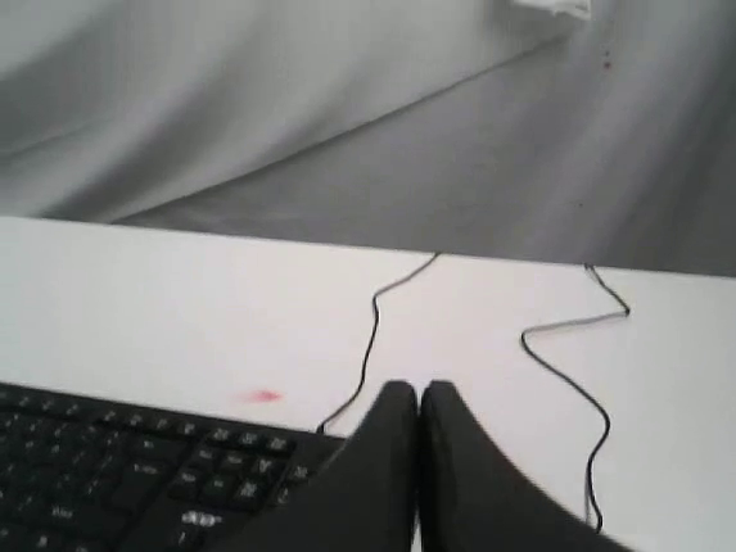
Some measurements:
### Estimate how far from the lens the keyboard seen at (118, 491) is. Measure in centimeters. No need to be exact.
35 centimeters.

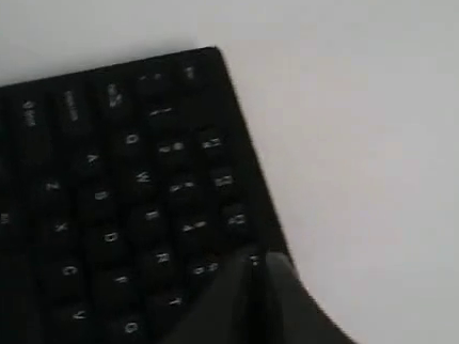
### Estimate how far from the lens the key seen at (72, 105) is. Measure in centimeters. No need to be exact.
24 centimeters.

